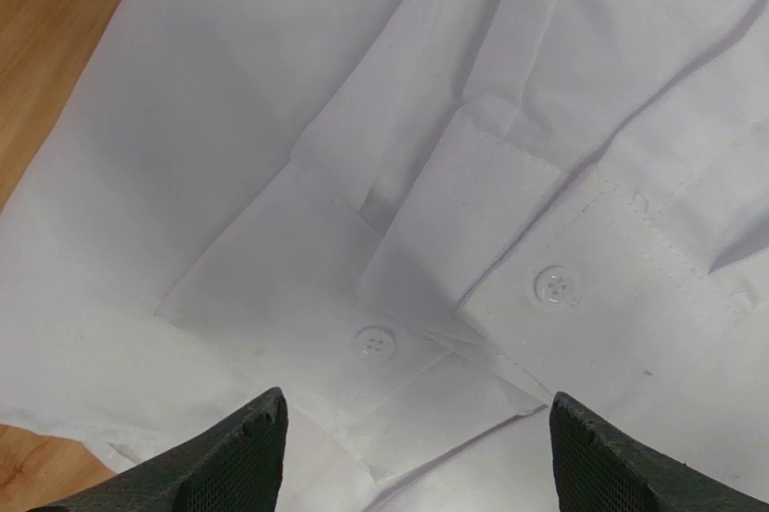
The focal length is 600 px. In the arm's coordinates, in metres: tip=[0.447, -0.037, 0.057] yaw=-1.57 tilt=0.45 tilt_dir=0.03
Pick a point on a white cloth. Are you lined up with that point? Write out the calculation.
White cloth: pixel (619, 127)
Spot straight below the gripper: (419, 339)
Offset right in the image ≈ 0.052 m
Offset up in the image ≈ 0.062 m
Image right, in the arm's axes = (cos(yaw), sin(yaw)) = (cos(-1.57), sin(-1.57)) = (0.001, -1.000)
Image up, in the arm's axes = (-sin(yaw), cos(yaw)) = (1.000, 0.001)
Move = offset right × image right + offset up × image up = 0.052 × (0.001, -1.000) + 0.062 × (1.000, 0.001) = (0.062, -0.052) m
Goal = tip + move = (0.447, -0.037) + (0.062, -0.052) = (0.509, -0.089) m
Distance to move = √(0.062² + (-0.052)²) = 0.081 m
Lined up (within 0.02 m)? 0.081 ≥ 0.02, so no
